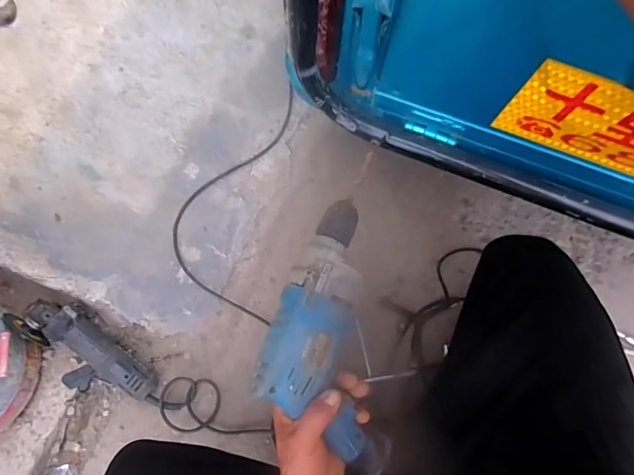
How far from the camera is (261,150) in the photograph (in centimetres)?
89.0

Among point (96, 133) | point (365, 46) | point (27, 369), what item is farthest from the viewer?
point (96, 133)

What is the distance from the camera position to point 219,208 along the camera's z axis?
829 mm

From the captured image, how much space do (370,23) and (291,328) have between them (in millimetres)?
284

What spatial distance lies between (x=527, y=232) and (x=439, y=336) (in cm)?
30.9

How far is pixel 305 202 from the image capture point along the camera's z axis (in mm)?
855

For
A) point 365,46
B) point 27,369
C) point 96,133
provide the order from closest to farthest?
point 365,46 < point 27,369 < point 96,133

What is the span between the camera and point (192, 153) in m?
0.833

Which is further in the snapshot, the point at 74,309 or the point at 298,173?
the point at 298,173

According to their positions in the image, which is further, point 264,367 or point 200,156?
point 200,156

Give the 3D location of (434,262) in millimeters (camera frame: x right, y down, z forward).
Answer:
(242, 55, 839)

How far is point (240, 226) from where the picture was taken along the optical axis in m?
0.841

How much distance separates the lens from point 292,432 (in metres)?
0.382

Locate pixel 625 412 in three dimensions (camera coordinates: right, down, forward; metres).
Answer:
(0.350, 0.201, 0.464)

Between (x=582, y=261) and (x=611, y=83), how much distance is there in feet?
2.080

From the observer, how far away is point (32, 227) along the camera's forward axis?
2.413 ft

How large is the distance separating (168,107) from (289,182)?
0.307m

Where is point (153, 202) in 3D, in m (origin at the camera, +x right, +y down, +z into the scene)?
(-0.335, -0.071, 0.781)

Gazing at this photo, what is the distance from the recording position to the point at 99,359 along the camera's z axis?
2.284 feet

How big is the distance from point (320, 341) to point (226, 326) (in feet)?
1.465

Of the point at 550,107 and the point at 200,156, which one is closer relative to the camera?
the point at 550,107

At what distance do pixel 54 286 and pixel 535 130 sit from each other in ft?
2.704

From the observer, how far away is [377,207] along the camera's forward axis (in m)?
0.854
